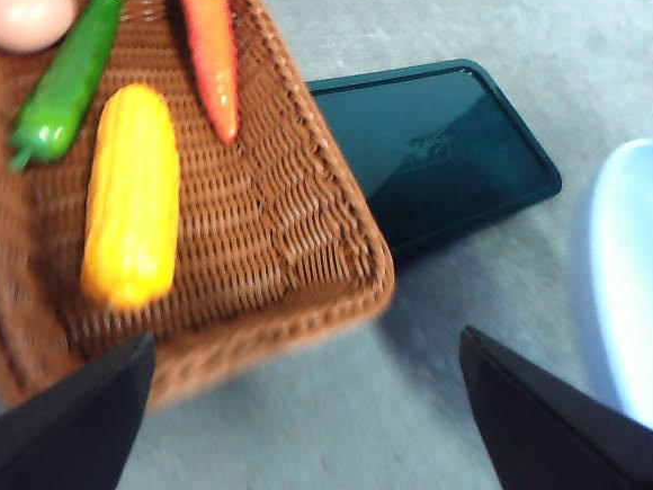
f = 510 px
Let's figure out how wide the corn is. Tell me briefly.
The corn: about 4.5 cm.
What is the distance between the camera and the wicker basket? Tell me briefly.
Its depth is about 32.3 cm.
